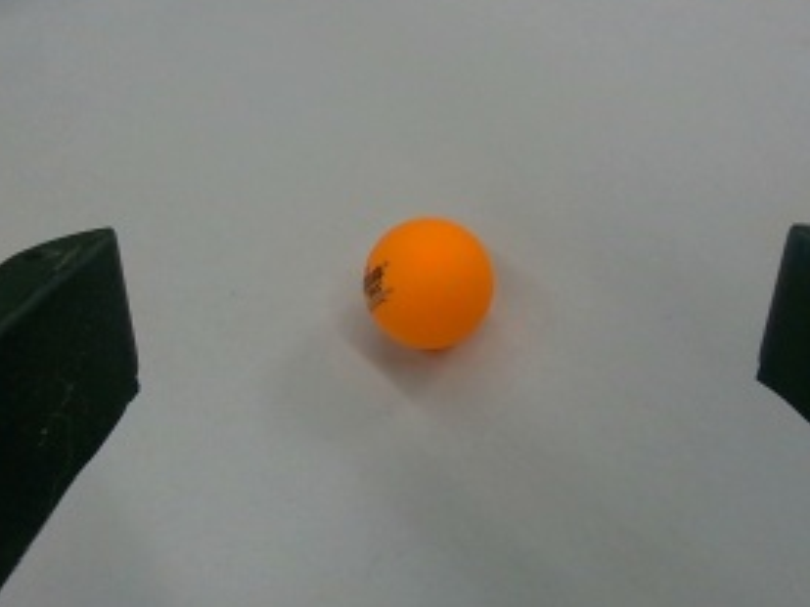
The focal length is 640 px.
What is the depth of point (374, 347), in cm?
20.8
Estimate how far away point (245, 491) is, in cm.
18.1
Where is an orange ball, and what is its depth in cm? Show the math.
Pixel: (429, 268)
Opposite edges: (428, 218), (428, 347)
Apparent span = 347 - 218 = 129 px
Real span ≈ 3.8 cm
Depth = focal length · real span / apparent span = 640 · 3.8 / 129 = 18.9 cm
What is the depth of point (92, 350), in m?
0.078
